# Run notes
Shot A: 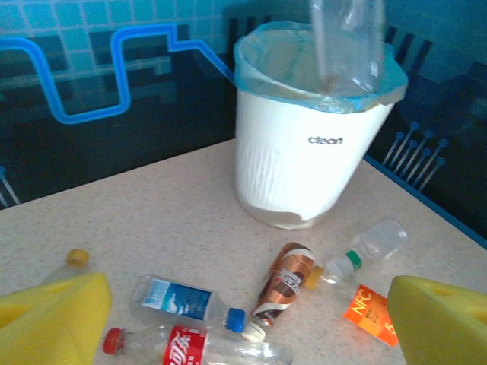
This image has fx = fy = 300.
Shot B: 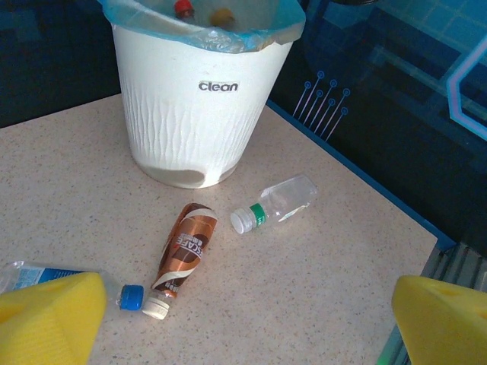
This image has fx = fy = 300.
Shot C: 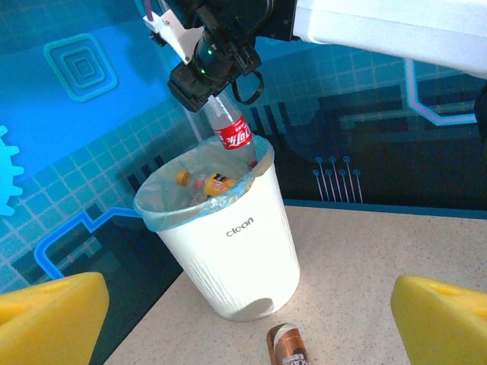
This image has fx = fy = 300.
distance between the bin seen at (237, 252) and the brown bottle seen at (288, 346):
16.4 centimeters.
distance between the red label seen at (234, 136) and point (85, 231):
37.1 centimeters.
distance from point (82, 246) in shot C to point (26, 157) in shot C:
19.9 centimeters.
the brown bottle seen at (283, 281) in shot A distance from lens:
44.6 centimeters.
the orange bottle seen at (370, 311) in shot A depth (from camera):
42.6 centimeters.
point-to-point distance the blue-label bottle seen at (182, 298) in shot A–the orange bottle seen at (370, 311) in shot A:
27.1 centimeters.
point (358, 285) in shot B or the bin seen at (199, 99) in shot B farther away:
Point (358, 285) in shot B.
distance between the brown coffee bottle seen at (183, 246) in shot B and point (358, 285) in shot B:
30.5 centimeters.
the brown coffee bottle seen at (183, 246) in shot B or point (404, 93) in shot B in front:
The brown coffee bottle seen at (183, 246) in shot B.
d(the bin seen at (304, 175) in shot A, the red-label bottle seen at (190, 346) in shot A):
29.1 centimeters.
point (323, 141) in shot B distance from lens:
74.6 centimeters.
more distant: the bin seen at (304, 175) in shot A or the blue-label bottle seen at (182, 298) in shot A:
The bin.
